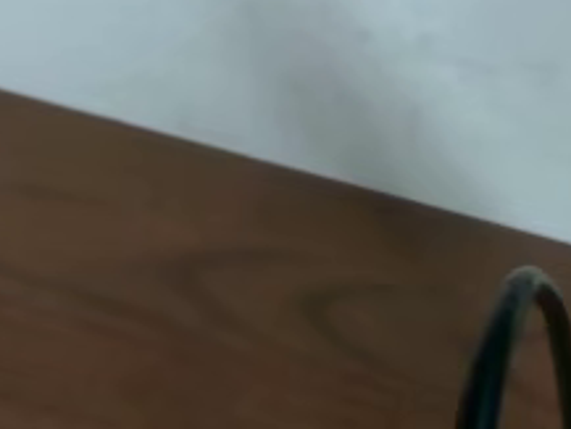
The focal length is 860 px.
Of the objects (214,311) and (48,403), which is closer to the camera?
(48,403)

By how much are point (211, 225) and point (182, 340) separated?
3.37 inches

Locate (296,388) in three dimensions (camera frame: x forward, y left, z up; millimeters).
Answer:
(529, -8, -106)

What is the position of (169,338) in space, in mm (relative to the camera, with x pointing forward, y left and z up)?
(541, 67, -75)

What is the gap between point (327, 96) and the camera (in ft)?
1.803

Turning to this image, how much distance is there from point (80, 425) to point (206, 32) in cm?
23.7

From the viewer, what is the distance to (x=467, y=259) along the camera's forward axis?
59.4 cm

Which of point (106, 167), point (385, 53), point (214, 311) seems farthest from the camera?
point (106, 167)

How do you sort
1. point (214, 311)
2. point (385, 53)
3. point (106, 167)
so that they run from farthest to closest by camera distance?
point (106, 167)
point (214, 311)
point (385, 53)

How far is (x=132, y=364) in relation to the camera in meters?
0.529

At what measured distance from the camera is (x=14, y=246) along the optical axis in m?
0.565

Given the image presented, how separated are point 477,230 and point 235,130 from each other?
183mm

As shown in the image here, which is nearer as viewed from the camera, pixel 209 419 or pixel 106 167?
pixel 209 419

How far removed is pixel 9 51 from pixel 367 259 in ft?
0.864

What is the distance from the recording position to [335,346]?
0.547m

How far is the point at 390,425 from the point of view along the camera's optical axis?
520 mm

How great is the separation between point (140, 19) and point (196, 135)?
0.331 ft

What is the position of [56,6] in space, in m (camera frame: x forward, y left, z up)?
(0.549, 0.130, 0.122)

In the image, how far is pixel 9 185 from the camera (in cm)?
58.8

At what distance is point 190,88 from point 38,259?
14.1cm

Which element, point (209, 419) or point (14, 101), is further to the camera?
point (14, 101)

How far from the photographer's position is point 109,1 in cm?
53.3

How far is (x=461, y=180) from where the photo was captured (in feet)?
1.912
